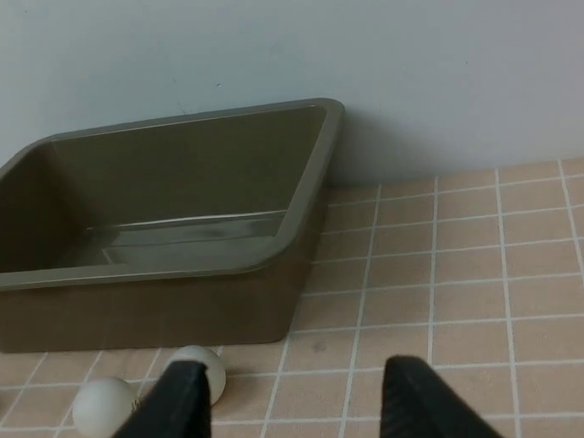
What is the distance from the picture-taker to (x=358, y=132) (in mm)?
653

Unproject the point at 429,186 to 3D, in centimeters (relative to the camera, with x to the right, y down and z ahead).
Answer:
(11.5, -2.8, 64.7)

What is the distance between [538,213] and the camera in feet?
1.890

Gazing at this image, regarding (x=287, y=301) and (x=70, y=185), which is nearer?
(x=287, y=301)

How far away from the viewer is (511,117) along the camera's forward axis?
0.622 m

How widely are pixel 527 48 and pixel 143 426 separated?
0.553 m

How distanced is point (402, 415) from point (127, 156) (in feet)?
1.999

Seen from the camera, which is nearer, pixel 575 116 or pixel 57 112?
pixel 575 116

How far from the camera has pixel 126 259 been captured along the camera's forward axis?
0.664 m

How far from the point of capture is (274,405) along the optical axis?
0.473 meters

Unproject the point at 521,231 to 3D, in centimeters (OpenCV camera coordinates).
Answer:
(16.6, 0.9, 56.3)

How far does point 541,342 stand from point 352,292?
0.137m

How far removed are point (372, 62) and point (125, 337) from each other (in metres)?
0.288

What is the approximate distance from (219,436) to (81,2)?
1.236 feet

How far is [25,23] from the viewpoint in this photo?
2.127ft

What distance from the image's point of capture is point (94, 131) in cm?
68.6

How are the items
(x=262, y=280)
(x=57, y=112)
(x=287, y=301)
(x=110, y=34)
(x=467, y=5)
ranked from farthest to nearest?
(x=57, y=112) > (x=110, y=34) > (x=467, y=5) > (x=287, y=301) > (x=262, y=280)

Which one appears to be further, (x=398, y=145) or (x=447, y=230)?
(x=398, y=145)

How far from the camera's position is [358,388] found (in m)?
0.467

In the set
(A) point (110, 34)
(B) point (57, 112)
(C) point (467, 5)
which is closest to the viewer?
(C) point (467, 5)

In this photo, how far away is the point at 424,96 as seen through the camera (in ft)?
2.046

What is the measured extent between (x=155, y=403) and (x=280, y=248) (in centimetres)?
35.0

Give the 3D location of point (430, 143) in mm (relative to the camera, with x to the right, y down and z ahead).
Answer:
(117, -64, 647)
